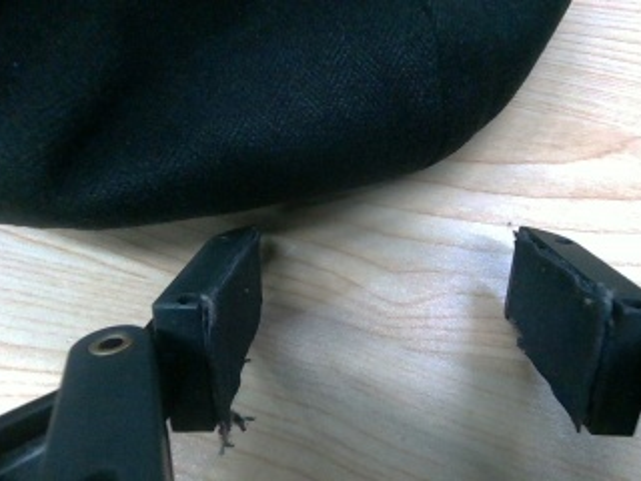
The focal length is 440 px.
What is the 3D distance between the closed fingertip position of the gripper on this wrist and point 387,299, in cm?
2.3

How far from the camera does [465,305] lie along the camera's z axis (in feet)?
0.419

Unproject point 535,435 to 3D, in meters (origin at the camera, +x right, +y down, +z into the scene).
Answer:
(0.058, 0.053, 0.114)

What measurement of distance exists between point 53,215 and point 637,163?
178 mm

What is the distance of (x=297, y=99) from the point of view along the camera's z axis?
107 millimetres

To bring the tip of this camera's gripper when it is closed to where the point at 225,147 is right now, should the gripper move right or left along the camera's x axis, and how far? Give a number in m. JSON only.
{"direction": "left", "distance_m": 0.037}

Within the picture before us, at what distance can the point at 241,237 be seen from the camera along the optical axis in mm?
97

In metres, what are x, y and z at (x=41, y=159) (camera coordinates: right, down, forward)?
(-0.065, -0.019, 0.104)

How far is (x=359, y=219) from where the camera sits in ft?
0.463

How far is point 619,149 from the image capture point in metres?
0.144

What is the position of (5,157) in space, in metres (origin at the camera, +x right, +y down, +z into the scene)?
(-0.073, -0.019, 0.103)

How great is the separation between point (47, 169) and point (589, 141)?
0.165 meters

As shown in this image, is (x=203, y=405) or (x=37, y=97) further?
(x=37, y=97)

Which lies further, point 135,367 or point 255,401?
point 255,401

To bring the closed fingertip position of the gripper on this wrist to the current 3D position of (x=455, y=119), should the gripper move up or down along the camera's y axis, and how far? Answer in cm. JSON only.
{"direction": "up", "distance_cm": 4.0}

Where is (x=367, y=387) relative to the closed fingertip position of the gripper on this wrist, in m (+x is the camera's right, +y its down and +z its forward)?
(-0.001, 0.035, 0.010)

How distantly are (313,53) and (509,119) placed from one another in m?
0.083

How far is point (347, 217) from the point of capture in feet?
0.465

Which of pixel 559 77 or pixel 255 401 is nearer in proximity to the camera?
pixel 255 401

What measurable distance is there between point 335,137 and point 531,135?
0.080 meters

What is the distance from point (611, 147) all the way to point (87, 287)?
0.593 feet

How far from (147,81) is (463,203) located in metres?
0.099

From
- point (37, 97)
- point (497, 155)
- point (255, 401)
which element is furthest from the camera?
point (497, 155)

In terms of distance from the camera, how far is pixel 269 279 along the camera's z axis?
136 millimetres

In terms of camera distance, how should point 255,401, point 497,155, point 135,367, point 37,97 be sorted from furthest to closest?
point 497,155
point 255,401
point 37,97
point 135,367

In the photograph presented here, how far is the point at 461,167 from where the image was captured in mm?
146

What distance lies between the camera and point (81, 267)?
14.4 centimetres
